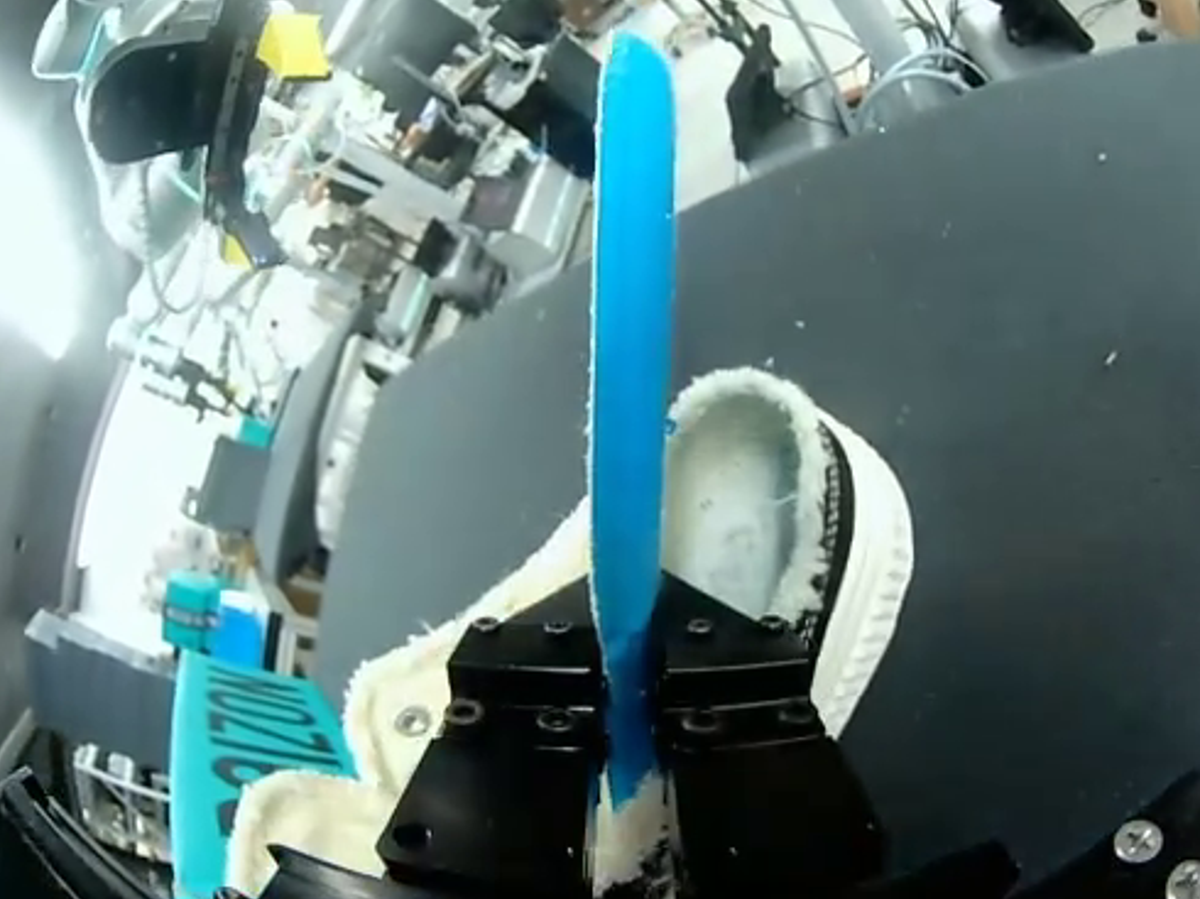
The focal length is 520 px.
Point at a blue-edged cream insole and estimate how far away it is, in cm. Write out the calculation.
Position in the image: (625, 353)
Edge pixels: (591, 417), (665, 418)
Size in pixels = √((665 − 591)² + (418 − 417)²) = 74 px
Physical size ≈ 1.0 cm
Distance = focal length × physical size ÷ size in pixels = 520 × 1.0 ÷ 74 = 7.0 cm
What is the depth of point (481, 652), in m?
0.07
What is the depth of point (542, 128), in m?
1.90
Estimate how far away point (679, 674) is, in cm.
6.9
